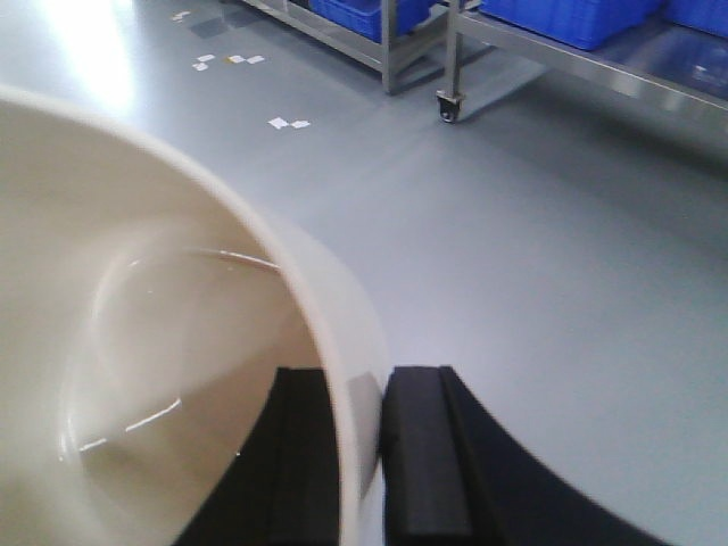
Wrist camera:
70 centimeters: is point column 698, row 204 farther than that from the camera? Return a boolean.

true

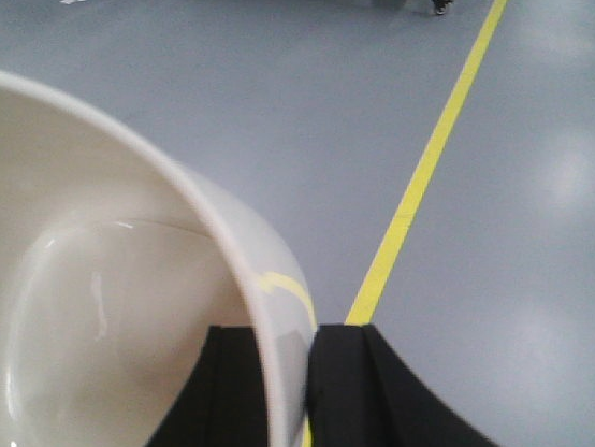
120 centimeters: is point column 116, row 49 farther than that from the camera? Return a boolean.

true

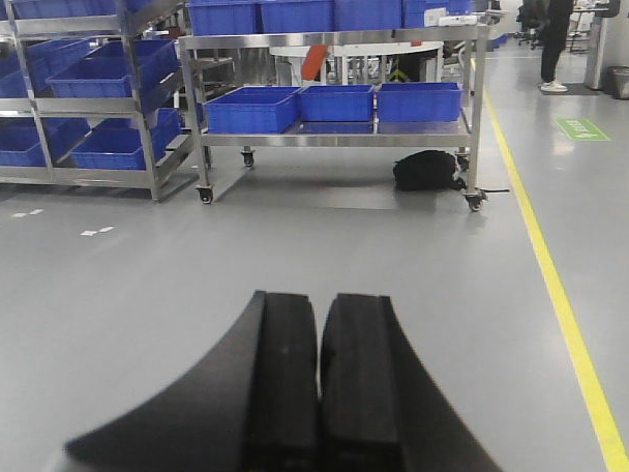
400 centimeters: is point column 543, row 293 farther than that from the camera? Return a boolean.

false

